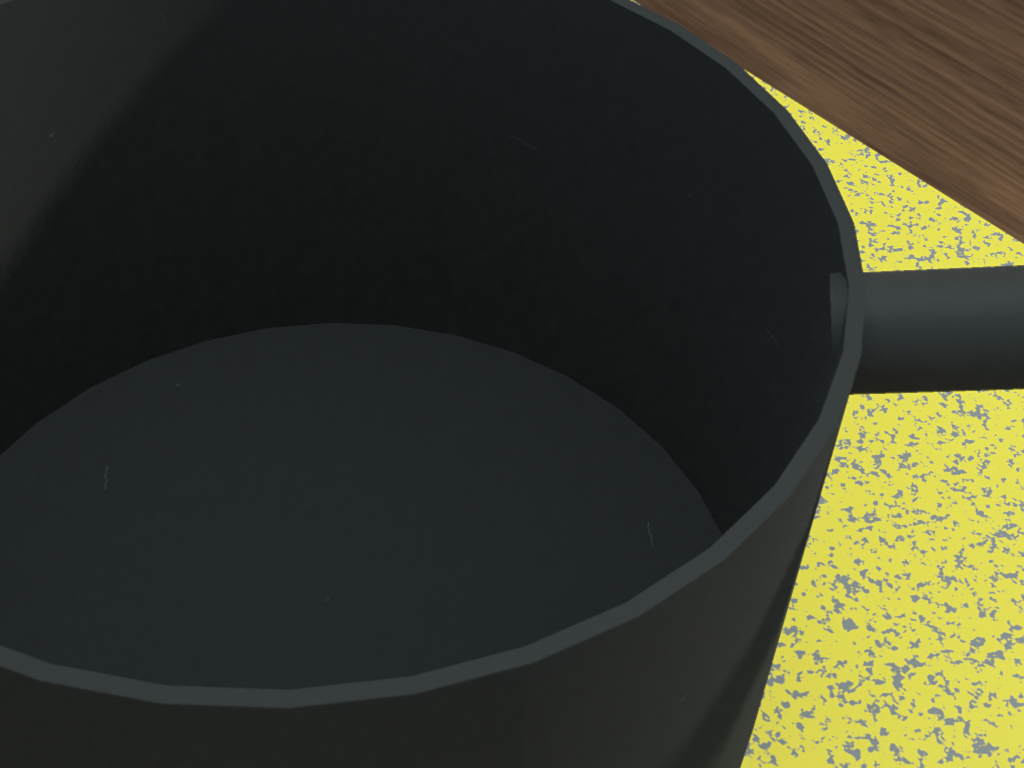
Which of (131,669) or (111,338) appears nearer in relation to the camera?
(131,669)

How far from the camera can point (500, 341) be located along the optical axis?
0.444m

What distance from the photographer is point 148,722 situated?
240mm

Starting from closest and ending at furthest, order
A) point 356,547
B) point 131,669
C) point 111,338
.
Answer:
point 131,669 → point 356,547 → point 111,338

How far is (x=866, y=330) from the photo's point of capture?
11.70 inches

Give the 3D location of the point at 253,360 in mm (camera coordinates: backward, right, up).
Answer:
(-439, -66, 6)

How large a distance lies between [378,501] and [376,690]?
17.1cm

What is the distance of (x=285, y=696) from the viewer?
0.237 metres

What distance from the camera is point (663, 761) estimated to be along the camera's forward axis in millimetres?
293

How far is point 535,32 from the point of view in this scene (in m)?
0.377

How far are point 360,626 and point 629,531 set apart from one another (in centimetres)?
6.8

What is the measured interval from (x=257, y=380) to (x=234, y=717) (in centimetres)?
20.4

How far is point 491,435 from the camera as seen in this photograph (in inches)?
16.68

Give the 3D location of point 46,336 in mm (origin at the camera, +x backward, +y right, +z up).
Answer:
(-410, -111, 11)

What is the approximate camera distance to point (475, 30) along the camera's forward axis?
0.383 metres

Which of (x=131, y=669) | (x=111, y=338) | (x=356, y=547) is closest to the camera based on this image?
(x=131, y=669)

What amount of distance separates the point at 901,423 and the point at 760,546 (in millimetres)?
180

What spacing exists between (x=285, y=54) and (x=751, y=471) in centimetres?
14.1

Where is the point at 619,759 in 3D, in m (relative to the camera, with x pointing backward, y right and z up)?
(-0.279, 0.017, -0.061)

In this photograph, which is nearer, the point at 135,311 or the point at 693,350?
the point at 693,350

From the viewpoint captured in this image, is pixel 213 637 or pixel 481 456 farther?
pixel 481 456

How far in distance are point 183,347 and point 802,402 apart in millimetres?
177

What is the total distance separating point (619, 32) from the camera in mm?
364
